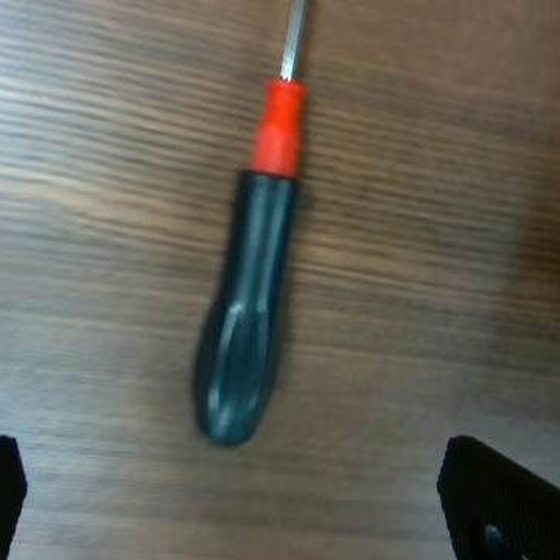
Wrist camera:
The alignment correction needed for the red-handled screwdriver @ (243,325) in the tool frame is 0.003 m to the right and 0.002 m up.
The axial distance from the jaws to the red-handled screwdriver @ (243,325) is 0.046 m.
